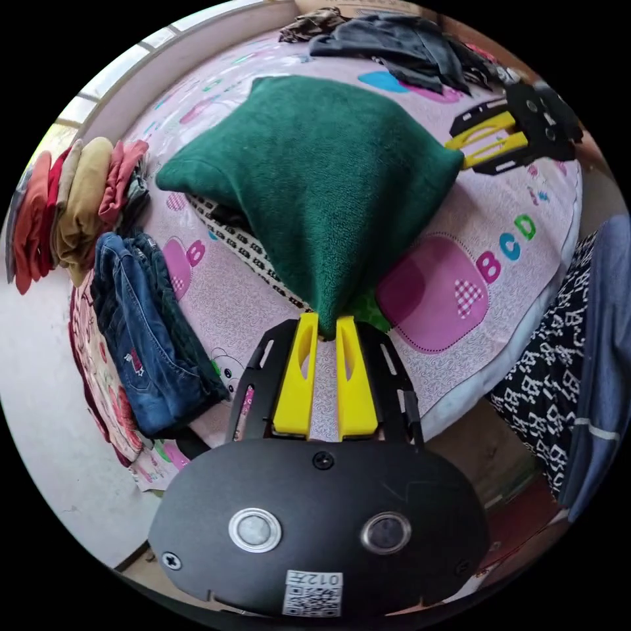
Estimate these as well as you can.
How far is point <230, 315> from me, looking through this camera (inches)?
About 9.8 inches.
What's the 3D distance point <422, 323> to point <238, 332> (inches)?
About 9.4 inches.
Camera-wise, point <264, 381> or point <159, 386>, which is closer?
Point <264, 381>.
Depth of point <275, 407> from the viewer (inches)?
About 2.7 inches.
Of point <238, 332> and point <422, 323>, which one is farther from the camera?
Point <238, 332>.
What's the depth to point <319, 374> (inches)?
About 8.7 inches.
